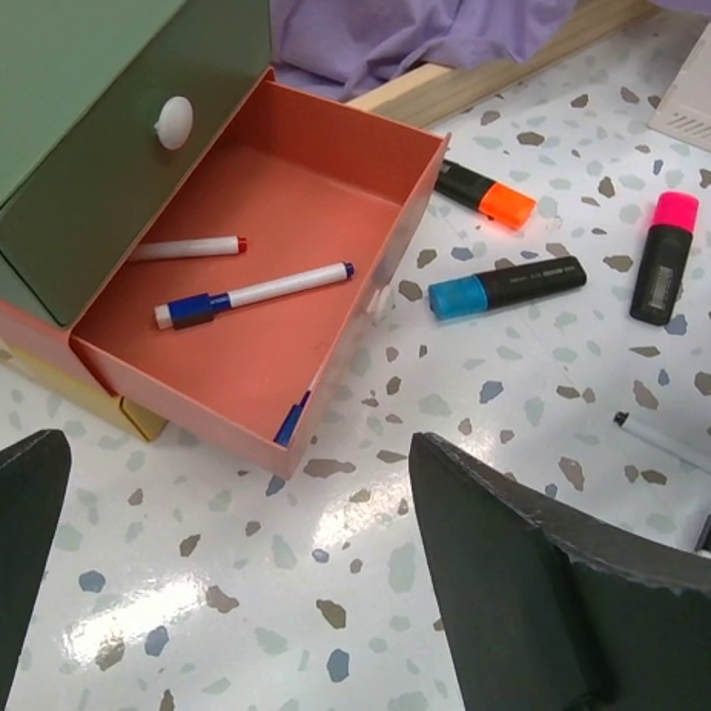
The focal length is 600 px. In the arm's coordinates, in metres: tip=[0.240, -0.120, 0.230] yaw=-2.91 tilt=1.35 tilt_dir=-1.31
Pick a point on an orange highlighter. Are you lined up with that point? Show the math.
Orange highlighter: at (467, 188)
Spot straight below the gripper: (290, 577)
Error right in the image ~ 0.136 m
Error up in the image ~ 0.265 m
Image right, in the arm's axes = (cos(yaw), sin(yaw)) = (cos(-2.91), sin(-2.91)) = (-0.973, -0.230)
Image up, in the arm's axes = (-sin(yaw), cos(yaw)) = (0.230, -0.973)
Move = error right * image right + error up * image up = 0.136 * (-0.973, -0.230) + 0.265 * (0.230, -0.973) = (-0.071, -0.289) m
New position = tip + move = (0.240, -0.120) + (-0.071, -0.289) = (0.169, -0.409) m
Distance to move = sqrt((-0.071)**2 + (-0.289)**2) = 0.298 m
Lined up (within 0.02 m)? 0.298 >= 0.02, so no
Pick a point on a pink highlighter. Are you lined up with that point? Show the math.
Pink highlighter: at (671, 228)
Spot straight below the gripper: (290, 577)
Error right in the image ~ 0.267 m
Error up in the image ~ 0.218 m
Image right, in the arm's axes = (cos(yaw), sin(yaw)) = (cos(-2.91), sin(-2.91)) = (-0.973, -0.230)
Image up, in the arm's axes = (-sin(yaw), cos(yaw)) = (0.230, -0.973)
Move = error right * image right + error up * image up = 0.267 * (-0.973, -0.230) + 0.218 * (0.230, -0.973) = (-0.210, -0.274) m
New position = tip + move = (0.240, -0.120) + (-0.210, -0.274) = (0.030, -0.394) m
Distance to move = sqrt((-0.210)**2 + (-0.274)**2) = 0.345 m
Lined up (within 0.02 m)? 0.345 >= 0.02, so no
